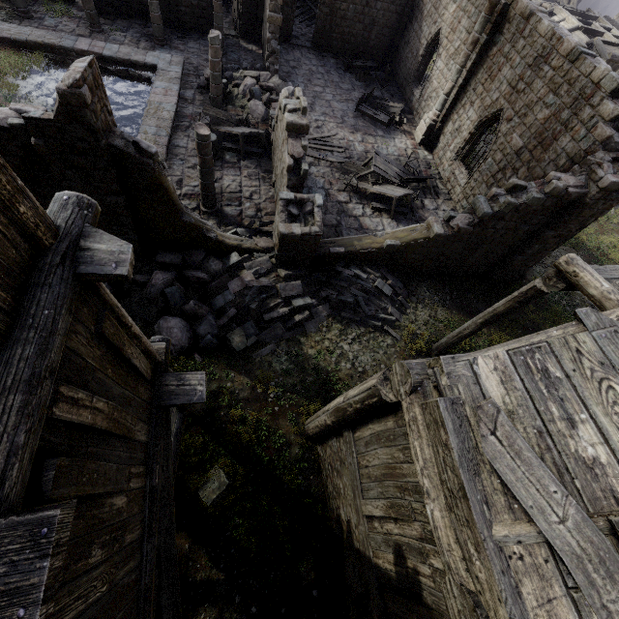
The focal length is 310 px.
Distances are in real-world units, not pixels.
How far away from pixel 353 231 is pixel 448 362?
10.5m

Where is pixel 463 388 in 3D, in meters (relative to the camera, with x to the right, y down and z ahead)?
(1.95, 1.00, 3.92)

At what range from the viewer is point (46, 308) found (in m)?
1.86

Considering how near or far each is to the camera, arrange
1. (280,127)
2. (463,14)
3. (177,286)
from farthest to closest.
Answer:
1. (463,14)
2. (280,127)
3. (177,286)

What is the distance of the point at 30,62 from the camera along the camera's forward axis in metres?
15.1

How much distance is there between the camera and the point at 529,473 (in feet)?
10.5

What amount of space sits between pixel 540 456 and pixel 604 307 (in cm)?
453

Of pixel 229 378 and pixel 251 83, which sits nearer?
pixel 229 378

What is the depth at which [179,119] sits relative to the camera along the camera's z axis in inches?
604

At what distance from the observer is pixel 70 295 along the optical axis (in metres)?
2.04

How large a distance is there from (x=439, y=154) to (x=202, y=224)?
581 inches

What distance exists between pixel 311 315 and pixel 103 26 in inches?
880

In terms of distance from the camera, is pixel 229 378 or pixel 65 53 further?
pixel 65 53

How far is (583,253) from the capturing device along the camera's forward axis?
687 inches

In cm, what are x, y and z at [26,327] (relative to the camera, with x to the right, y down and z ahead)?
(-160, 10, 175)

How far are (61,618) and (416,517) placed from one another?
3.89 metres

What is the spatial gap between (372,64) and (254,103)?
38.2ft

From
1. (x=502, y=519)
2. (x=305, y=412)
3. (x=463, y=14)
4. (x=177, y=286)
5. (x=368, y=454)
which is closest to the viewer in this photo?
(x=502, y=519)

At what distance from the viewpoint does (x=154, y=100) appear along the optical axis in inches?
598

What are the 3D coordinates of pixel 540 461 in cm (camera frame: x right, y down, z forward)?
(238, 157, 319)

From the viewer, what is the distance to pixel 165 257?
9.86m

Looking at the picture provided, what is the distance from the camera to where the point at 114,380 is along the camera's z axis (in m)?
2.98

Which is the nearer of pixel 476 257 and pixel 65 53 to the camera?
pixel 476 257
